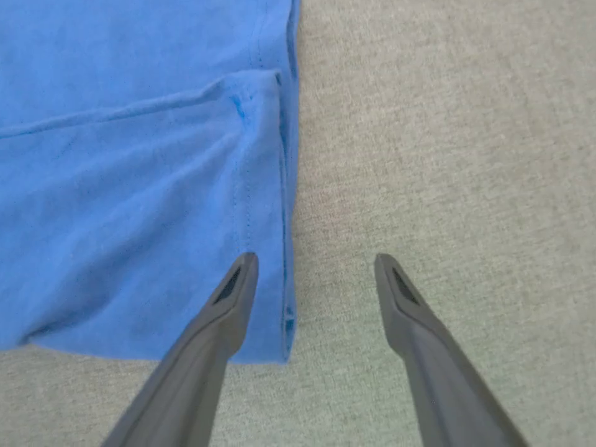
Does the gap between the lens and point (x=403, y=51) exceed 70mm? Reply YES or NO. YES.
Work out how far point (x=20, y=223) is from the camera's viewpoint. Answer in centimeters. 12.8cm.
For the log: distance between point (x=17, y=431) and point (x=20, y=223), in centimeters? 8.8cm.
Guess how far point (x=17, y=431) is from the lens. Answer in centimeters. 12.8cm.
